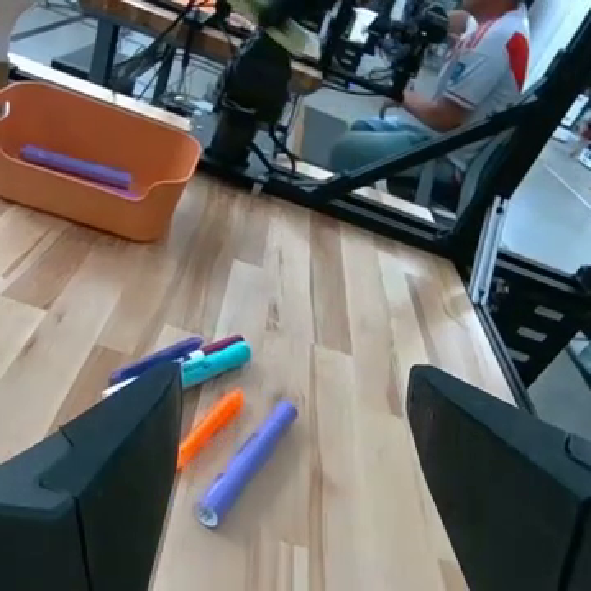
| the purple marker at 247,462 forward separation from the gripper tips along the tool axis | 19.7cm. |
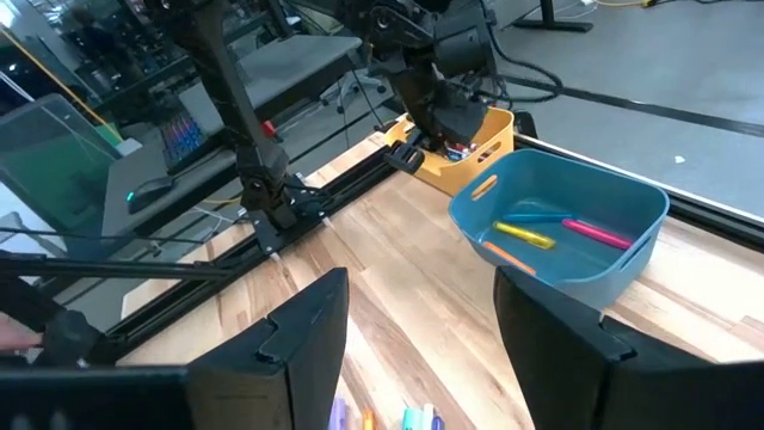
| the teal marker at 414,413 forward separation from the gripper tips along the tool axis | 18.6cm. |
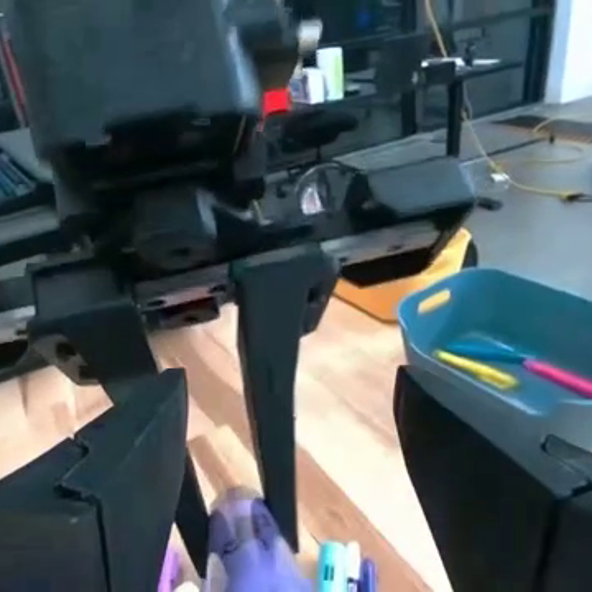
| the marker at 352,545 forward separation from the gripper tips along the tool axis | 19.5cm. |
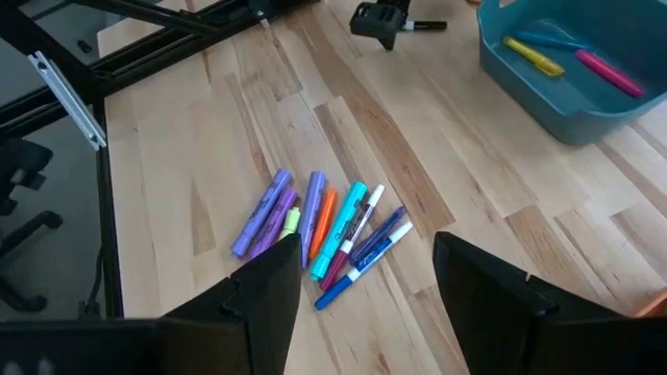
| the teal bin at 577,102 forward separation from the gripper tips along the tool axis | 31.5cm. |
